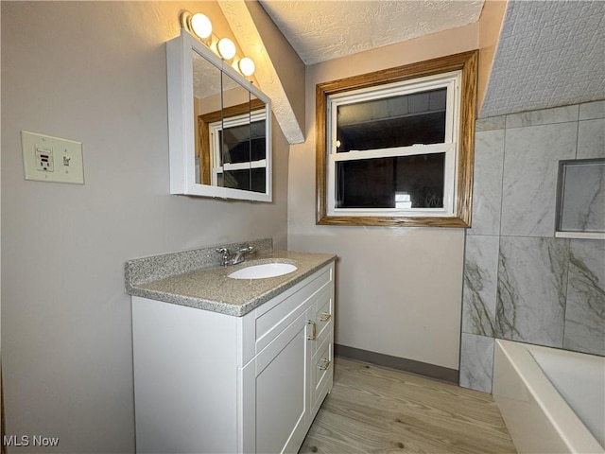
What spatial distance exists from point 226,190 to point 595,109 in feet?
6.61

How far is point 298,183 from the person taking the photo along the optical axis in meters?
2.01

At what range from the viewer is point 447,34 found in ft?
5.04

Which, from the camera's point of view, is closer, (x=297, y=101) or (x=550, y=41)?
(x=550, y=41)

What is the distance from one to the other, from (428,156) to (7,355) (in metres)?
2.15

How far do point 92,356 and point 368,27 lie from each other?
2163 millimetres

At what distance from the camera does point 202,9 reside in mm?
1203

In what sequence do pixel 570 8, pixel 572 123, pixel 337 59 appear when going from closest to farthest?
pixel 570 8 < pixel 572 123 < pixel 337 59

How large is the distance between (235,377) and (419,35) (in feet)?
7.07

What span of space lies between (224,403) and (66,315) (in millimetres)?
576

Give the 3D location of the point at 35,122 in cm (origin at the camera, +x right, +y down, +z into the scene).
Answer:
(-76, -30, 69)

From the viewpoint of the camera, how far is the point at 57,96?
73cm

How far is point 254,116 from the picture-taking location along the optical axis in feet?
5.00

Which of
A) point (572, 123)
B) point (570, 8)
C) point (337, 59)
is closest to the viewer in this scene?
point (570, 8)

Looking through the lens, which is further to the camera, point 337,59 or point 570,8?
point 337,59

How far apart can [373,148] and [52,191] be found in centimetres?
176

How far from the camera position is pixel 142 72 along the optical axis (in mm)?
953

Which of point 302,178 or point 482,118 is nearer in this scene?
point 482,118

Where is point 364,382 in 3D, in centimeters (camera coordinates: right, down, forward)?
(43, 107, 167)

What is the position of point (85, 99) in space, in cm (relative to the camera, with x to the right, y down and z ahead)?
(-71, -42, 79)

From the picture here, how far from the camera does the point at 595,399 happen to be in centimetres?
121

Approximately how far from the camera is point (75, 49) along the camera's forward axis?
2.50ft

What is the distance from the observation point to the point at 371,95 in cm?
184
